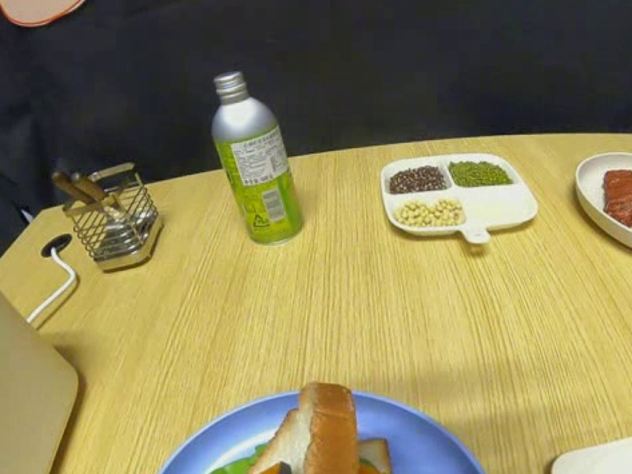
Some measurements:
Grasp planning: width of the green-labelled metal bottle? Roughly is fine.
around 6 cm
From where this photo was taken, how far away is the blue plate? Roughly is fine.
around 23 cm
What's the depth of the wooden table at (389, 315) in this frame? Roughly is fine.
around 35 cm
